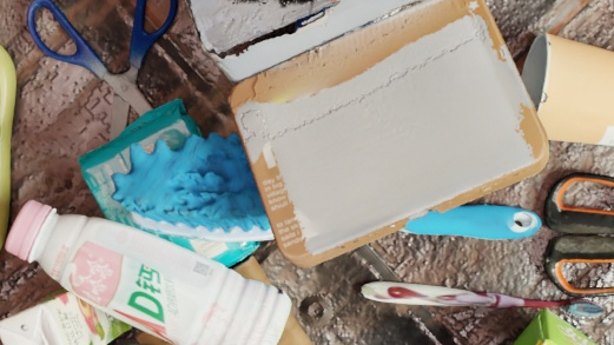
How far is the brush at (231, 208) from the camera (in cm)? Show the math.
Edge pixels: (125, 208), (529, 210)
Physical size parallel to the image plane ≈ 28.6 cm
Apparent size = √((529 − 125)² + (210 − 208)²) = 404 px
Focal length ≈ 1080 px
Distance = focal length × physical size ÷ apparent size = 1080 × 28.6 ÷ 404 = 76.5 cm
